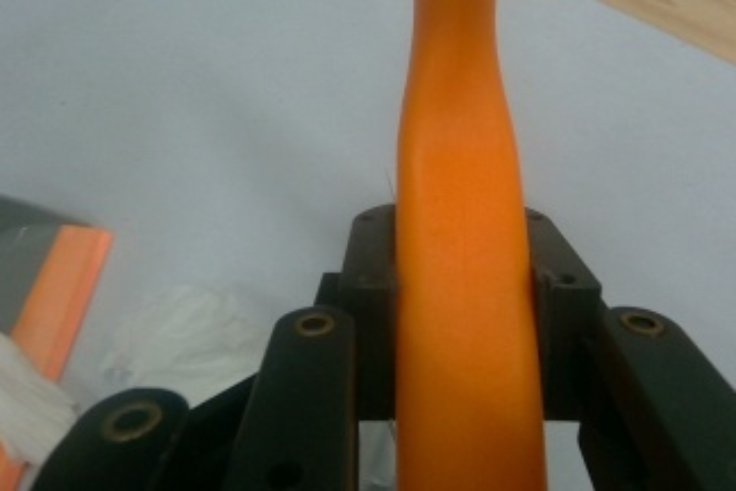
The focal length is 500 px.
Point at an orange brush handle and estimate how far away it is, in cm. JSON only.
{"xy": [469, 385], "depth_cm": 7.3}
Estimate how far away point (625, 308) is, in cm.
7.5
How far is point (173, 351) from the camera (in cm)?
16.1
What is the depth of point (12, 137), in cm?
20.7
